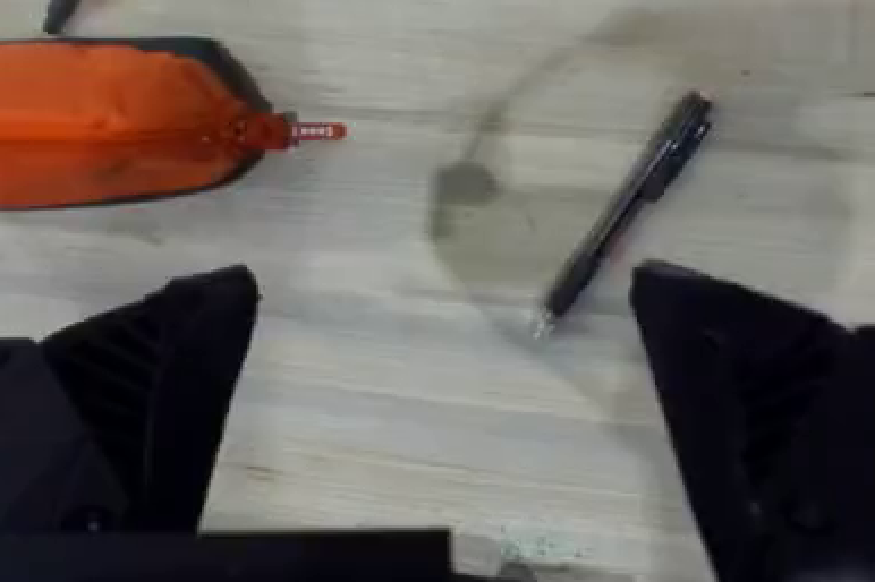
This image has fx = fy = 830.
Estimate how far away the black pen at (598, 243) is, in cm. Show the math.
True size ≈ 14.2 cm
Edges: (533, 331), (707, 99)
Apparent size = √((707 - 533)² + (331 - 99)²) = 290 px
Depth = focal length · true size / apparent size = 830 · 14.2 / 290 = 40.6 cm
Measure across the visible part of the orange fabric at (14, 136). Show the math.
True size ≈ 7.9 cm
Edges: (14, 44), (14, 207)
Apparent size = 207 - 44 = 163 px
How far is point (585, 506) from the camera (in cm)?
44.0
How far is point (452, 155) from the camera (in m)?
0.418
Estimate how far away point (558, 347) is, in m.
0.428
